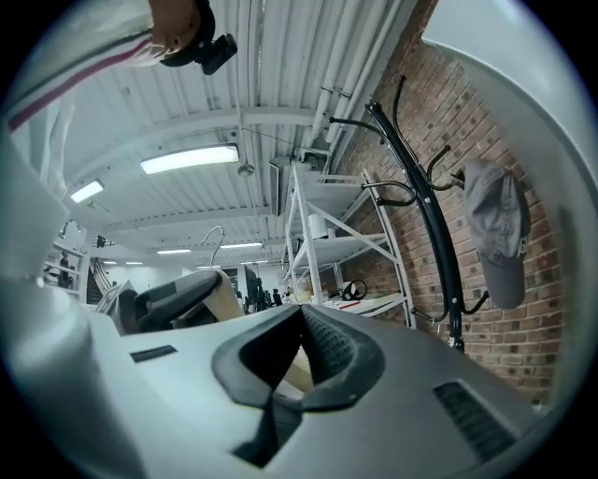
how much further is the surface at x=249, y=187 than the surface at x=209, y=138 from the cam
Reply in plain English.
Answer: The surface at x=249, y=187 is farther from the camera than the surface at x=209, y=138 by 0.97 metres.
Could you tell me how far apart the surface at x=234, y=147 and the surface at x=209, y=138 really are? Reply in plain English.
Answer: As the crow flies, the surface at x=234, y=147 to the surface at x=209, y=138 is 0.58 metres.
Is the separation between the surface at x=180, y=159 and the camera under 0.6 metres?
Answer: Nope.
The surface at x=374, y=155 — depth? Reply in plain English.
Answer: The z-distance from the camera to the surface at x=374, y=155 is 1.05 metres.
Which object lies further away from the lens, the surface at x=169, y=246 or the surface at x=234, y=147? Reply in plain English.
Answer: Out of the surface at x=169, y=246 and the surface at x=234, y=147, the one further from the camera is the surface at x=169, y=246.
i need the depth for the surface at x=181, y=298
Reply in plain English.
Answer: The surface at x=181, y=298 is at a depth of 0.11 metres.
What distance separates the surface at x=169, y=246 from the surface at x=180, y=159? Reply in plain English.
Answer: As the crow flies, the surface at x=169, y=246 to the surface at x=180, y=159 is 3.70 metres.
